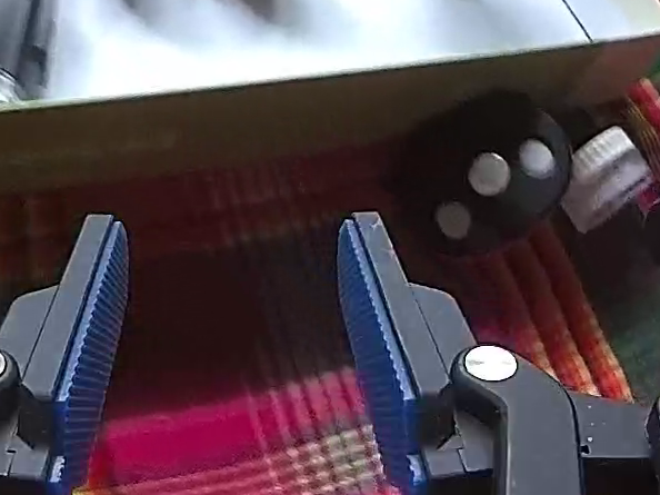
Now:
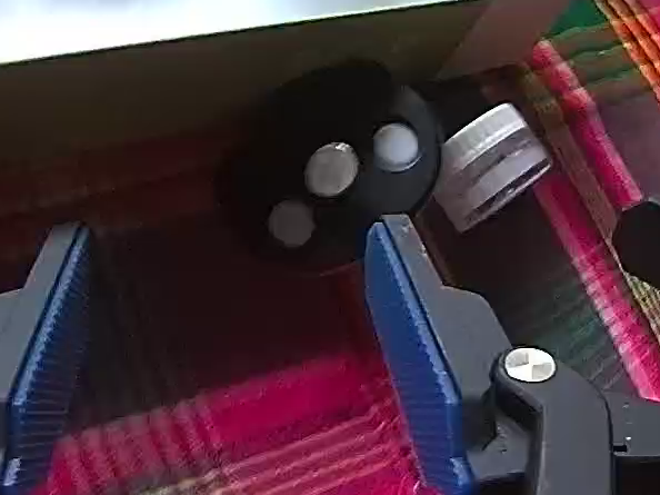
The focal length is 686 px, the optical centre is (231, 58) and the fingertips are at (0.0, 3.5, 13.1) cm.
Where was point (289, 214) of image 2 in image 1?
[451, 211]
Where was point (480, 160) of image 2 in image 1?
[599, 173]
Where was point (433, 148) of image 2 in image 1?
[565, 161]
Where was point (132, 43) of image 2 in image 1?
[316, 75]
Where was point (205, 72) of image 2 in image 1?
[376, 99]
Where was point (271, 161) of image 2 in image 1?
[433, 169]
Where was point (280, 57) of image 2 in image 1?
[437, 87]
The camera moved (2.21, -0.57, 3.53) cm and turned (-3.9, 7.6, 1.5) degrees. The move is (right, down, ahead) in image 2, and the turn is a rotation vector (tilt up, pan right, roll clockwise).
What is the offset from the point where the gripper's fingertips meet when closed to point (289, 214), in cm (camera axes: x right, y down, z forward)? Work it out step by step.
In image 1: (451, 211)
Lens distortion: too large to triangulate
Estimated depth: about 13.4 cm
Right of the camera = (x - centre x) * depth / focal length = (289 - 231) * 13.4 / 686 = 1.1 cm
Down from the camera = (y - centre y) * depth / focal length = (214 - 58) * 13.4 / 686 = 3.0 cm
Offset = (right, down, depth) - fingertips = (1.1, 3.0, 13.4) - (0.0, 3.5, 13.1) = (1.1, -0.5, 0.3) cm
Between the fingers? yes
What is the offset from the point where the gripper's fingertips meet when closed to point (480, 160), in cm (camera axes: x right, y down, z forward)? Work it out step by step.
In image 1: (599, 173)
Lens distortion: too large to triangulate
Estimated depth: about 13.9 cm
Right of the camera: about 5.3 cm
Down from the camera: about 2.2 cm
Offset = (right, down, depth) - fingertips = (5.3, 2.2, 13.9) - (0.0, 3.5, 13.1) = (5.3, -1.3, 0.8) cm
Between the fingers? no
